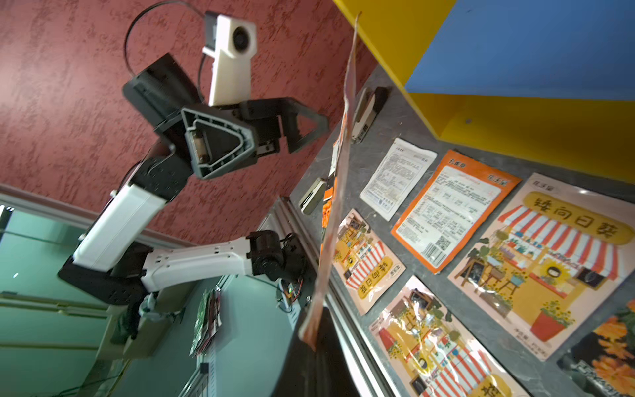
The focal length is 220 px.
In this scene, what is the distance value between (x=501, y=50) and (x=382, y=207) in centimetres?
28.0

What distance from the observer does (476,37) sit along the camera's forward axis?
0.268m

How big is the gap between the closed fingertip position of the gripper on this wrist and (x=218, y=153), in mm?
177

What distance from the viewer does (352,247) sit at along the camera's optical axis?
469 mm

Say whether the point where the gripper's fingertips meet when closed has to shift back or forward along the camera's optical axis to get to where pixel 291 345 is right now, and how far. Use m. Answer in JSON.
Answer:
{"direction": "back", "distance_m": 0.022}

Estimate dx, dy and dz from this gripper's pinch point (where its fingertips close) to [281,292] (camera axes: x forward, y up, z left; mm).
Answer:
(482, -186, 82)

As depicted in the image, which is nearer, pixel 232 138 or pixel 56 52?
pixel 232 138

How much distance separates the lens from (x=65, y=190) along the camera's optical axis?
1.883 ft

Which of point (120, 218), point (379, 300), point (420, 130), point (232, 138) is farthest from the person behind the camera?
point (420, 130)

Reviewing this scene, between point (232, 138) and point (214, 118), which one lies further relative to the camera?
point (232, 138)

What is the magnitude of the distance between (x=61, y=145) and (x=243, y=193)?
44.5 centimetres

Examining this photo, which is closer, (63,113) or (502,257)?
(502,257)

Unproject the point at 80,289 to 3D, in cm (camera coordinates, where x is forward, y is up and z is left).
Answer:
(34.8, -13.9, 36.4)

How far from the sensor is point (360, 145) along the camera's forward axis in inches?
22.94

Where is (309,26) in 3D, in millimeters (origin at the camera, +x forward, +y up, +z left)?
(625, 439, 11)

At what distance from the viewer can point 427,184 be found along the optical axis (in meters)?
0.393

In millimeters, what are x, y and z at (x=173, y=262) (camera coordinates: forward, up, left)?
(423, -122, 266)

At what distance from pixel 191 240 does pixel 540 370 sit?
0.840 meters

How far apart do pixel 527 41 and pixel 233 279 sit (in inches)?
35.24

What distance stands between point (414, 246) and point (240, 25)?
372 mm

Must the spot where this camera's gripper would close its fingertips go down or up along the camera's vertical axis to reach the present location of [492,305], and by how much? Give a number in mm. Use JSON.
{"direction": "down", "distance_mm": 77}

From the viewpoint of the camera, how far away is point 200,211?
72.9 cm

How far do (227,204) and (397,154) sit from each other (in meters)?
0.559

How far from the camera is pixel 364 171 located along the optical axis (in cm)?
53.7

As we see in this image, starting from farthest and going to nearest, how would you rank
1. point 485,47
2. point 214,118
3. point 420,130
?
point 420,130
point 485,47
point 214,118

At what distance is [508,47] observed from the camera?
232 millimetres

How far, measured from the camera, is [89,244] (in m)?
0.338
